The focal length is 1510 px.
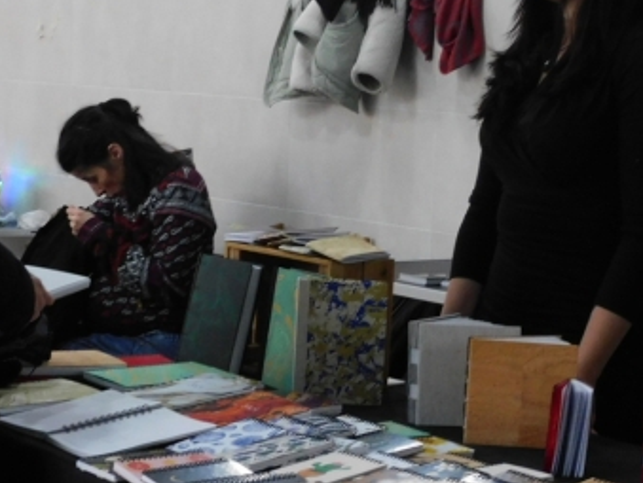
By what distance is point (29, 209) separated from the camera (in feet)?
20.5

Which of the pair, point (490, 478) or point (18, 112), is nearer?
point (490, 478)

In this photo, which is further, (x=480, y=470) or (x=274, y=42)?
(x=274, y=42)

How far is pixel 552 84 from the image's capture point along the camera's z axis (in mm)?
2312

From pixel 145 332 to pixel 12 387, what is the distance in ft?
3.88

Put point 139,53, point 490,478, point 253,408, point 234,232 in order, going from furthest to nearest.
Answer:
1. point 139,53
2. point 234,232
3. point 253,408
4. point 490,478

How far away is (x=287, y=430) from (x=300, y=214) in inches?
112

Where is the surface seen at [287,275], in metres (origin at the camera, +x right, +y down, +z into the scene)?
(-0.06, 0.06, 2.45)

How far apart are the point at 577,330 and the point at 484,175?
0.35 meters

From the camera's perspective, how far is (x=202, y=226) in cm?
379

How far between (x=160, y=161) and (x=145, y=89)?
1674mm

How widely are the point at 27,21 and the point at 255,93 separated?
1.58 meters

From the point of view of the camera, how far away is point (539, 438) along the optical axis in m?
2.18

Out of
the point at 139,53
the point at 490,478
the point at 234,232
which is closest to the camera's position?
the point at 490,478

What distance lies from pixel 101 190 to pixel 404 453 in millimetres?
2108

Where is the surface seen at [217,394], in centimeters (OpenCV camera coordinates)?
(-17, 25, 244)

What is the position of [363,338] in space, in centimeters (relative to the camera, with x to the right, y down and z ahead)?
(7, 16, 245)

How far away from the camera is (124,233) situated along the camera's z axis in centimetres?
391

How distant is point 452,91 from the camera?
4391 millimetres

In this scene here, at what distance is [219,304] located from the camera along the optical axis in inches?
107

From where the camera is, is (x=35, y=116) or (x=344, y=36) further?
(x=35, y=116)

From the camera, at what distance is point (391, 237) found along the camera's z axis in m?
4.68

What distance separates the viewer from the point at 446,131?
14.5 ft
